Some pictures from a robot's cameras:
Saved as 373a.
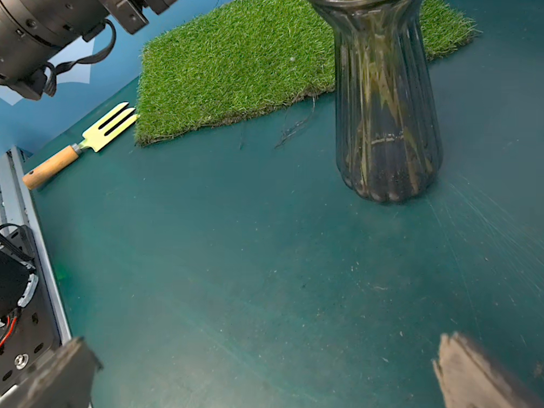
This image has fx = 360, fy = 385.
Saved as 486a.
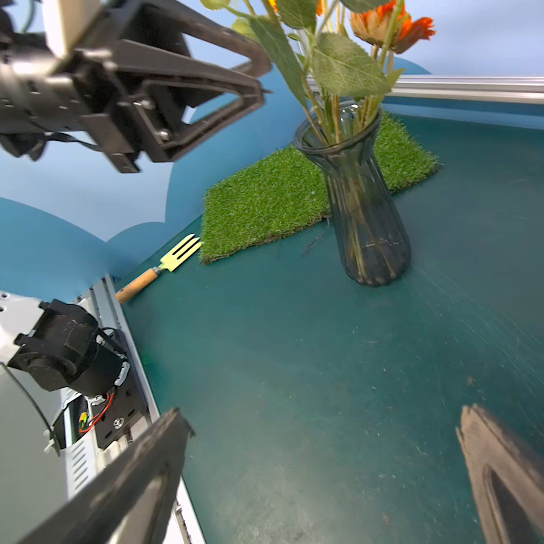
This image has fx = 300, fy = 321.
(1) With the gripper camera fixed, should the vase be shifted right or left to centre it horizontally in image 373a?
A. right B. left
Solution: B. left
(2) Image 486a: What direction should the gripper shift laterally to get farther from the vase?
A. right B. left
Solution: B. left
